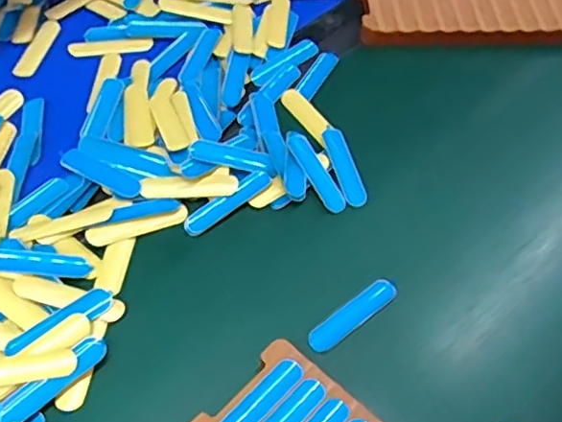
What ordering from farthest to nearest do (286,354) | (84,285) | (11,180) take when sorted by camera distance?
1. (11,180)
2. (84,285)
3. (286,354)

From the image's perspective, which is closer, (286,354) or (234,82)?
(286,354)

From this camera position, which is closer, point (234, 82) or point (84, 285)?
point (84, 285)

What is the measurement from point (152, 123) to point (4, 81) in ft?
0.41

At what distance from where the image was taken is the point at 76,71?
468mm

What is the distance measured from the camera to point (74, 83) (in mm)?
460

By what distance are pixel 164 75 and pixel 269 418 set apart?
0.890 ft

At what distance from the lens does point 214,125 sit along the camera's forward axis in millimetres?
410

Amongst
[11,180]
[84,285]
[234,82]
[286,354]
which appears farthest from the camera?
[234,82]

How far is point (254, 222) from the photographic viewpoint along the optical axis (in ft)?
1.27

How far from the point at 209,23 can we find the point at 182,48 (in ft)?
0.12

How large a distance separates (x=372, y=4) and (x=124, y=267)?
291 millimetres

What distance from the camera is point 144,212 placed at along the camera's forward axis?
1.268 feet

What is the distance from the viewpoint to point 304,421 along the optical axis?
0.979ft

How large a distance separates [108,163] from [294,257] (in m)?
0.14

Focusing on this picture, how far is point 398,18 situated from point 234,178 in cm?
20.0

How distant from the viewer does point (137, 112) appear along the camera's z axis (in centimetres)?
43.2

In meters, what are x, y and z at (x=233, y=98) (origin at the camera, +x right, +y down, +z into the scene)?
(-0.034, -0.078, 0.448)

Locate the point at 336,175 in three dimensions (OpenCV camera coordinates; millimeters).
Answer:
(36, -22, 406)

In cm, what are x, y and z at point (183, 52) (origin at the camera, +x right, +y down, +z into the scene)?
(-7.4, -11.7, 47.9)

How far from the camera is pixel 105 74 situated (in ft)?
1.53

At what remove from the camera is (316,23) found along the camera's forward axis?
1.648 ft
